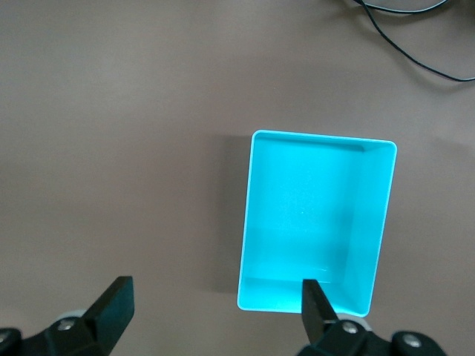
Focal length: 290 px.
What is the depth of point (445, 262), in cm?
61.3
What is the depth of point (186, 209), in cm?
58.7
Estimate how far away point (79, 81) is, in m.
0.55
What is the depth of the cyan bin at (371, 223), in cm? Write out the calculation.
Real size ≈ 25.8 cm
Edges: (245, 219), (383, 231)
Size in pixels = √((383 − 245)² + (231 − 219)²) = 139 px
Depth = focal length × real size / size in pixels = 290 × 25.8 / 139 = 53.8 cm
